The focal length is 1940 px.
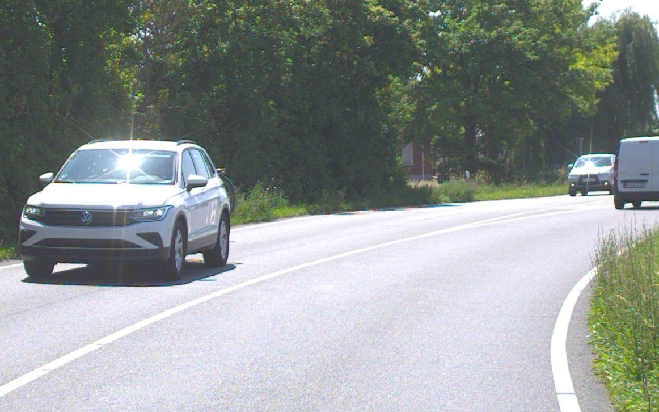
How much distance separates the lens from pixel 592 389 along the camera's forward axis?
13253 mm

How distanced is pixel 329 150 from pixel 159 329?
35.7 meters

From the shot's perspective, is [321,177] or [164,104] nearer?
[164,104]

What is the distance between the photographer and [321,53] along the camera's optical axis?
167 ft

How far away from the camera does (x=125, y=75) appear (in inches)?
1453

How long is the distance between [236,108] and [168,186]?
78.2 ft

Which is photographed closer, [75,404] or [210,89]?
[75,404]

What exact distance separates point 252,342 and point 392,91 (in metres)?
43.5

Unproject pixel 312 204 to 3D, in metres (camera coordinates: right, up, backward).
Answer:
(-0.36, 0.03, -42.56)

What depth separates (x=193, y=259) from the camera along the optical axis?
74.8 feet

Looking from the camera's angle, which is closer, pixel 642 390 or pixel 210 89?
pixel 642 390

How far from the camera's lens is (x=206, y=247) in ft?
76.5

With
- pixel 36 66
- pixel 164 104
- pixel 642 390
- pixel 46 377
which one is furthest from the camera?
pixel 164 104

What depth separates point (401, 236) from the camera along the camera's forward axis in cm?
3348

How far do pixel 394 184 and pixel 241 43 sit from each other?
44.2ft

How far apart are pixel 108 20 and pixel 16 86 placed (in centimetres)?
465

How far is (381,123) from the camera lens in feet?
191

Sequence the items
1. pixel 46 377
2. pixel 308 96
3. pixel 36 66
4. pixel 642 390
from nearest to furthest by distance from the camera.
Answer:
pixel 642 390 → pixel 46 377 → pixel 36 66 → pixel 308 96

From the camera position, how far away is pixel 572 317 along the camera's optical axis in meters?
18.9

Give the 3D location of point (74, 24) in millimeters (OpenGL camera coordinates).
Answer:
(-4698, 3334, -35731)

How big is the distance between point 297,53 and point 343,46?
4.34 meters

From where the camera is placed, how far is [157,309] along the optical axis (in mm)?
18696

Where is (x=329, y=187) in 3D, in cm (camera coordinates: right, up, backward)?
(1, 49, -5166)
